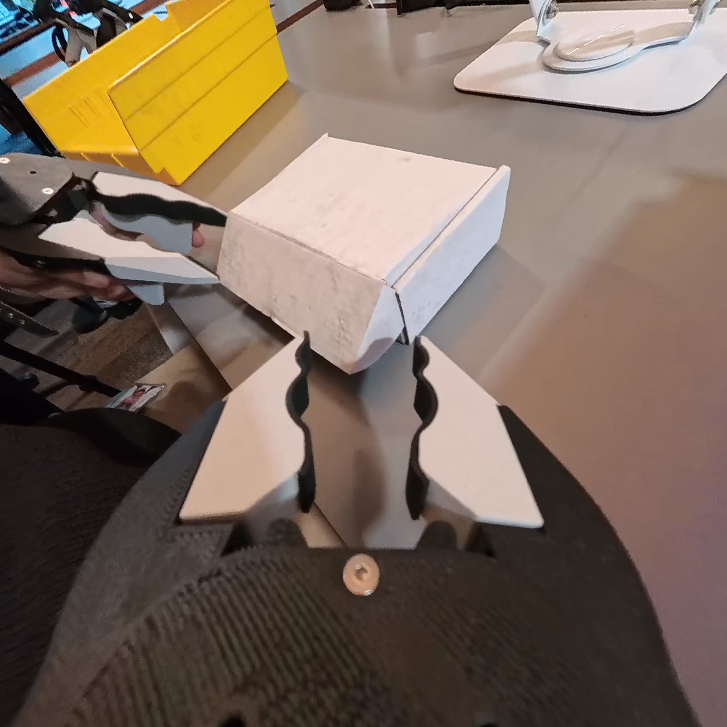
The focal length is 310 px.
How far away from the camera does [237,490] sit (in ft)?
0.219

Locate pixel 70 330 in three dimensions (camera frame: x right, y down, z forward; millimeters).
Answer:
(-1506, -170, 1566)

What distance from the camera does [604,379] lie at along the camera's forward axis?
0.159 m

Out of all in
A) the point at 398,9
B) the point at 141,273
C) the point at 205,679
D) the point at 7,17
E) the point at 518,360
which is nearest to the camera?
the point at 205,679

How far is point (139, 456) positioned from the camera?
0.746 feet

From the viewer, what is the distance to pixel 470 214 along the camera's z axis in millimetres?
166

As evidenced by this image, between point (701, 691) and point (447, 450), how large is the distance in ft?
0.434

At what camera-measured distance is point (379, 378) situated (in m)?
0.192

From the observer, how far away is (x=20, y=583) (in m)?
0.150

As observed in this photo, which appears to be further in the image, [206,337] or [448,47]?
[448,47]

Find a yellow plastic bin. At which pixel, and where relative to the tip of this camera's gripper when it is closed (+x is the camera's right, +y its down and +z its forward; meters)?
(157,94), offset (-0.227, -0.282, 0.183)

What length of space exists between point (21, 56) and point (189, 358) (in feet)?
6.750

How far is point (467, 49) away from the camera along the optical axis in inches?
14.87

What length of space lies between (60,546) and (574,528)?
0.243 metres

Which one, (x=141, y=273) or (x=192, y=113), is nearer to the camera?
(x=141, y=273)

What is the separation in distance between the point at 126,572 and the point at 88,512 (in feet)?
0.615

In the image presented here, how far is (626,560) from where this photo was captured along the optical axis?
0.056 metres

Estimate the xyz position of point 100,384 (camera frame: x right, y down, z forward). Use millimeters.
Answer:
(-772, 62, 894)
